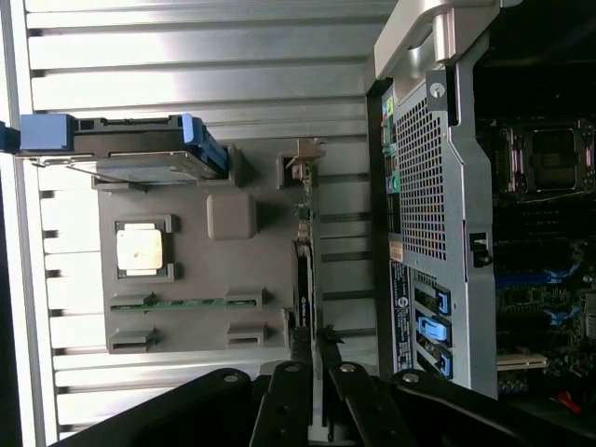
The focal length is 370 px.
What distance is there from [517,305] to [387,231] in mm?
152

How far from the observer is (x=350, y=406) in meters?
0.085

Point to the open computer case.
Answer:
[428, 185]

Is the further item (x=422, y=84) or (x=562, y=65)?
(x=562, y=65)

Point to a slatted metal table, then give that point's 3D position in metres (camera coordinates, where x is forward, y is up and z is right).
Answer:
[186, 65], at (0.364, 0.162, -0.110)

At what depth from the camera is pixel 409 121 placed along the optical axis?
0.283m

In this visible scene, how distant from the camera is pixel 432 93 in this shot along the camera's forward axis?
0.217 metres

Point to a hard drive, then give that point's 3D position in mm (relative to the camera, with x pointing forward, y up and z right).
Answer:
[140,154], at (213, 43, -92)

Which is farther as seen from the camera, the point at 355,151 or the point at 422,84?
the point at 355,151

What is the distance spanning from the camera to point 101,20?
36.0 centimetres

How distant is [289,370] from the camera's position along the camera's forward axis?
0.104 metres

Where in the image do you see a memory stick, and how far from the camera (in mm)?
(186,303), 349 mm

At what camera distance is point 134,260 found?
1.132 ft

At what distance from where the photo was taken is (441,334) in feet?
0.769

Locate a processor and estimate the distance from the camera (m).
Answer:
(140, 249), 0.345 m

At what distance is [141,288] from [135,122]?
0.200 metres

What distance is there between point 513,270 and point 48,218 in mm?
466

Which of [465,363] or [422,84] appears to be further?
[422,84]

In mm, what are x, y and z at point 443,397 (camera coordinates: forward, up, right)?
(90, -42, 36)

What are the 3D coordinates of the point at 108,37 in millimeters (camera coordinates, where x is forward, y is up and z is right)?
(361, 189, -188)

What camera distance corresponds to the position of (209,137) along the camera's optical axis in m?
0.250

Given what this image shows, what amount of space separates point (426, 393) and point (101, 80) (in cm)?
40.1

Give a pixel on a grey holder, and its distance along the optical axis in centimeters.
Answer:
(186, 279), 36.3 centimeters
